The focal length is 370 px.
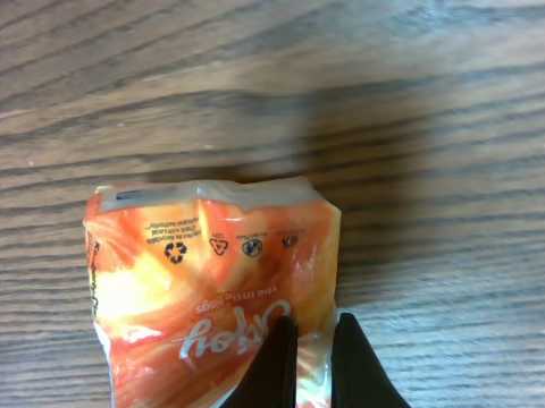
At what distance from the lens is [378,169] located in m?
0.093

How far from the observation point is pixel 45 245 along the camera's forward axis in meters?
0.124

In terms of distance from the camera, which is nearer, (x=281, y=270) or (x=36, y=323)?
(x=281, y=270)

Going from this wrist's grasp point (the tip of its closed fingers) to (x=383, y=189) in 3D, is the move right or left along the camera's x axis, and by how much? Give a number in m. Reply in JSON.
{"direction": "right", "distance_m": 0.020}

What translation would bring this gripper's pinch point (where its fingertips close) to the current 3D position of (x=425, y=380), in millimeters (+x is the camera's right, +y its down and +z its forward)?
(37, 19, 10)

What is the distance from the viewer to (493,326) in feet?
0.315

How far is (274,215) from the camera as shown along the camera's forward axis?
8.6 cm

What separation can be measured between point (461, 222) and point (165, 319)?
7.8cm

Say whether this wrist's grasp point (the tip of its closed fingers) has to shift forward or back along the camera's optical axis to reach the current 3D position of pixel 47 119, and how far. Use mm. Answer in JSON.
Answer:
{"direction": "forward", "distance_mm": 18}

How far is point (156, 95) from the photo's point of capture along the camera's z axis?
102 mm

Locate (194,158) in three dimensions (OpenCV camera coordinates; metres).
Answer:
(-0.021, -0.013, 0.104)

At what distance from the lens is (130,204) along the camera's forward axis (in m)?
0.090

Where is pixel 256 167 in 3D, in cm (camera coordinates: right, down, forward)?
(-0.4, -1.0, 10.1)

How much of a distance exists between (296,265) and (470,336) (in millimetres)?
56

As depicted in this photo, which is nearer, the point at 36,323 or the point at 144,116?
the point at 144,116

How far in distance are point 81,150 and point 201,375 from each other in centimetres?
7.2

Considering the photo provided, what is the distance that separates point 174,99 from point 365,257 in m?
0.067

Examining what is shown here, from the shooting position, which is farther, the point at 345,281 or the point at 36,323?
the point at 36,323

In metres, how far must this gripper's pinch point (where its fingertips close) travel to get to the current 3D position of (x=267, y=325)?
0.011

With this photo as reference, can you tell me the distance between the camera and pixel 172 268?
89 mm

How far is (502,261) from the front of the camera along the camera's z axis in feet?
0.299

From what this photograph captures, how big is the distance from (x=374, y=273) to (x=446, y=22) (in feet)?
0.215

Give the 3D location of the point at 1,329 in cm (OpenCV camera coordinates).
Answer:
(-9.5, 4.4, 13.9)

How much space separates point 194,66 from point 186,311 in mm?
62

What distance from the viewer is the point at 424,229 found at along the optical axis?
0.308 ft
